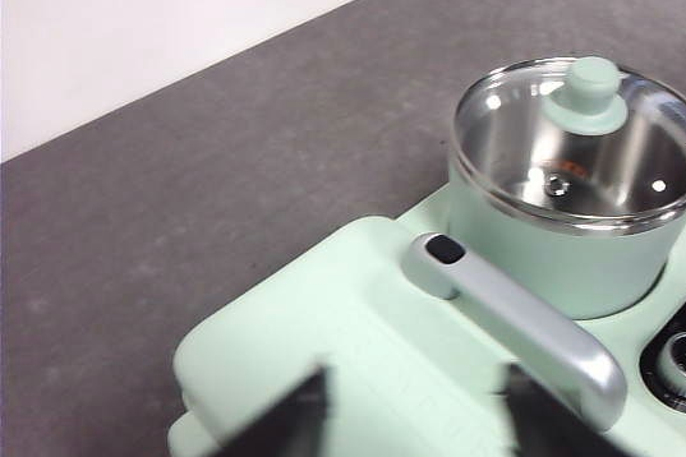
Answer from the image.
* **TCP to the lid @ x=583, y=146 along tool axis:** 244mm.
* **left or right the lid @ x=583, y=146:** Right.
